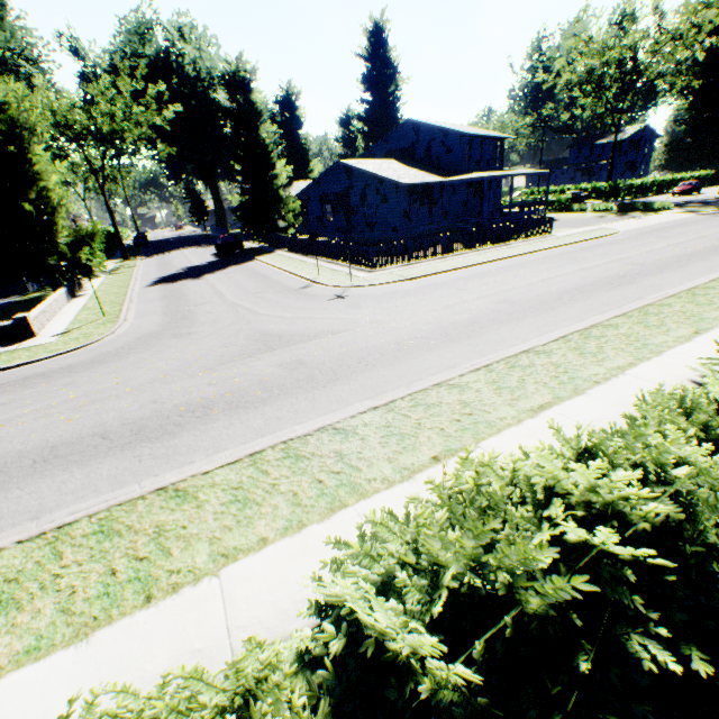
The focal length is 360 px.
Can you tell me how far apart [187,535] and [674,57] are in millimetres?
65094

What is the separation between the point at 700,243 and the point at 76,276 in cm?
3605

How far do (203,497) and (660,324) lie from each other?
37.3ft

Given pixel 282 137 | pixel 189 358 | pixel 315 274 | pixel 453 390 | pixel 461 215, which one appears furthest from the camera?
pixel 282 137

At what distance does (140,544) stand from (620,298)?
1436cm

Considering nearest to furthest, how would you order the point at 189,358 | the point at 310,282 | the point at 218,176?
1. the point at 189,358
2. the point at 310,282
3. the point at 218,176

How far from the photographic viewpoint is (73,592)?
13.4 feet

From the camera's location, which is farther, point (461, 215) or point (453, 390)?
point (461, 215)

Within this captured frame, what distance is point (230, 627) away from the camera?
359 centimetres

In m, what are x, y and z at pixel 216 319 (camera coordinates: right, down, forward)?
(-5.63, -1.57, 14.13)

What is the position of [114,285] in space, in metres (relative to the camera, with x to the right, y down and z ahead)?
(-15.98, -4.79, 23.41)

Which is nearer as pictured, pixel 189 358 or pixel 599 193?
pixel 189 358

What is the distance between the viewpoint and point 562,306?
1180cm

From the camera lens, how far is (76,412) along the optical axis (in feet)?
26.9

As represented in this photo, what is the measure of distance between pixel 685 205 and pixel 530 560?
4967cm

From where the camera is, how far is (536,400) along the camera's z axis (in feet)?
22.1

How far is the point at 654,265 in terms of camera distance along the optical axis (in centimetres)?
1544

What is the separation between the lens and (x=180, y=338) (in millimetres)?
12367

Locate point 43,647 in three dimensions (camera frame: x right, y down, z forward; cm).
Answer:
(-315, 287, 358)

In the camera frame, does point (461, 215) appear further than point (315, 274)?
Yes

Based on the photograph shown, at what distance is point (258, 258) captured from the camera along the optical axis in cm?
2881

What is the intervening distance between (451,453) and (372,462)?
4.06ft

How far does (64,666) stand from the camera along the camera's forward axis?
341 cm
